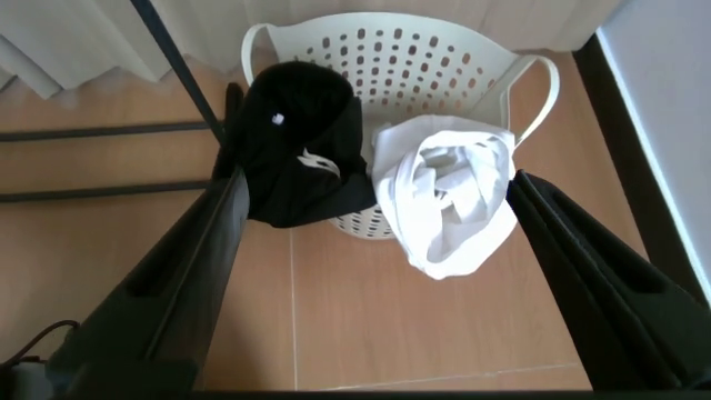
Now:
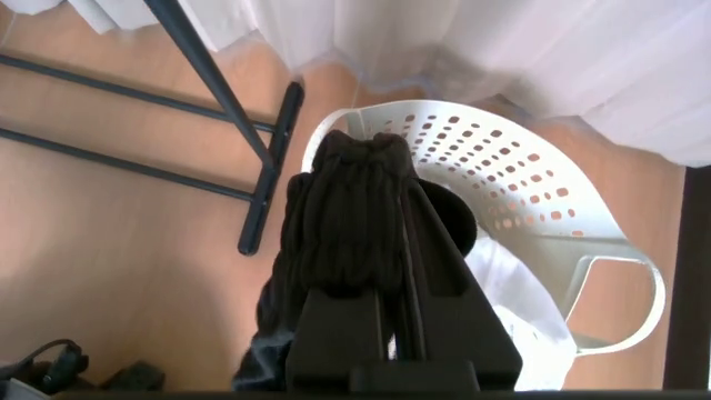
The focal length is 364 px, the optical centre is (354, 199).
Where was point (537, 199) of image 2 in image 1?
[454, 81]
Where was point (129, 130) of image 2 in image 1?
[92, 166]
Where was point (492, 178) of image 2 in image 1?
[417, 88]
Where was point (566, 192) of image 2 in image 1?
[468, 56]
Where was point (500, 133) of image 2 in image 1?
[401, 31]
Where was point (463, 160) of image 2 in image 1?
[389, 83]
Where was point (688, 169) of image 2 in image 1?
[573, 52]
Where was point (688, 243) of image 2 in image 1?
[601, 106]
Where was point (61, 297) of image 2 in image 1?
[58, 332]
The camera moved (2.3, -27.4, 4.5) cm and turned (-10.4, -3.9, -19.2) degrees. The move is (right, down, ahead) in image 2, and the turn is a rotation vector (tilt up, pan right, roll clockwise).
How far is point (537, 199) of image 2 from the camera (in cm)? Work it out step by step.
Same point in image 1: (454, 81)
Lens distortion: small
Without the rotation = (454, 81) rotated by (10.4, 3.9, 19.2) degrees = (538, 49)
Disparity in y = 49 − 199 = -150 px
Pixels from centre = 49 − 199 = -150 px
Depth = (focal length × move down − pixels from centre × move ahead) ÷ disparity = (364 × (-27.4) − (-150) × 4.5) ÷ (-150) = (-9973.6 − (-675)) ÷ (-150) = -9298.6 ÷ (-150) = 62.0 cm
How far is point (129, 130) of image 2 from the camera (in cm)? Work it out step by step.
Same point in image 1: (92, 166)
Lens distortion: small
Without the rotation = (92, 166) rotated by (10.4, 3.9, 19.2) degrees = (151, 19)
Disparity in y = 19 − 130 = -111 px
Pixels from centre = 19 − 199 = -180 px
Depth = (focal length × move down − pixels from centre × move ahead) ÷ disparity = (364 × (-27.4) − (-180) × 4.5) ÷ (-111) = (-9973.6 − (-810)) ÷ (-111) = -9163.6 ÷ (-111) = 82.6 cm
